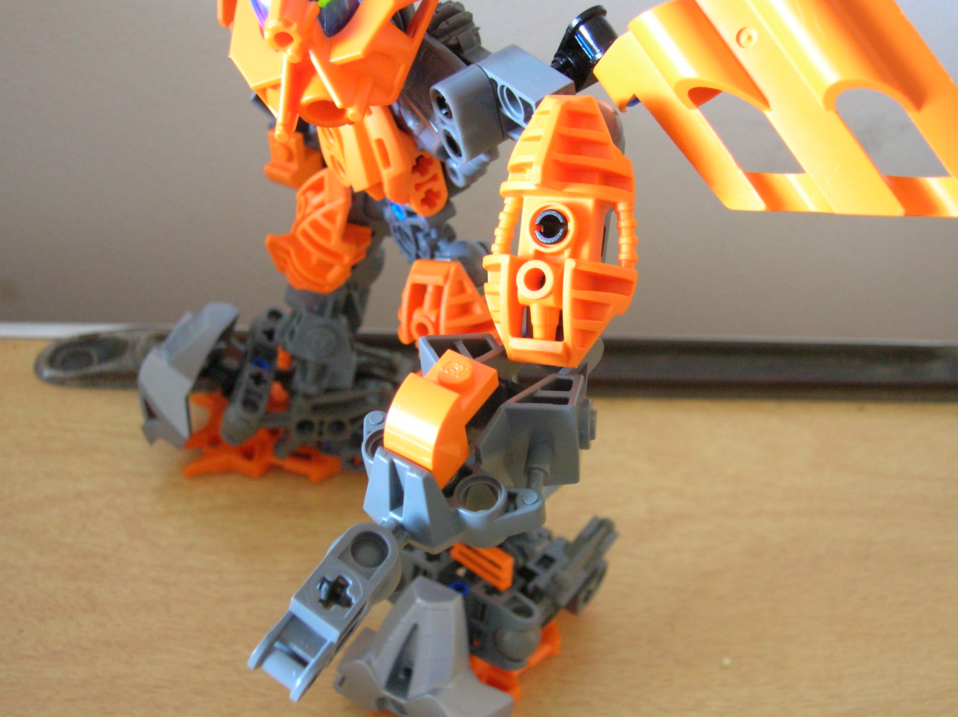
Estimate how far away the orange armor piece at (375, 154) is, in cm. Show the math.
Endpoints: (345, 125), (432, 215)
Real size ≈ 2.5 cm
Apparent size = √((432 − 345)² + (215 − 125)²) = 125 px
Focal length ≈ 1160 px
Depth = focal length × real size / apparent size = 1160 × 2.5 / 125 = 23.2 cm
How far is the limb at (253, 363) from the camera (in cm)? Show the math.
Endpoints: (141, 368), (417, 366)
Real size ≈ 7.0 cm
Apparent size = √((417 − 141)² + (368 − 366)²) = 276 px
Depth = focal length × real size / apparent size = 1160 × 7.0 / 276 = 29.4 cm
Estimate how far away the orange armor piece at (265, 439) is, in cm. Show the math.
Endpoints: (185, 466), (339, 472)
Real size ≈ 4.0 cm
Apparent size = √((339 − 185)² + (472 − 466)²) = 154 px
Depth = focal length × real size / apparent size = 1160 × 4.0 / 154 = 30.1 cm
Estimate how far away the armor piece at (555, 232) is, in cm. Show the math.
Endpoints: (560, 95), (560, 367)
Real size ≈ 4.0 cm
Apparent size = 367 − 95 = 272 px
Depth = focal length × real size / apparent size = 1160 × 4.0 / 272 = 17.1 cm
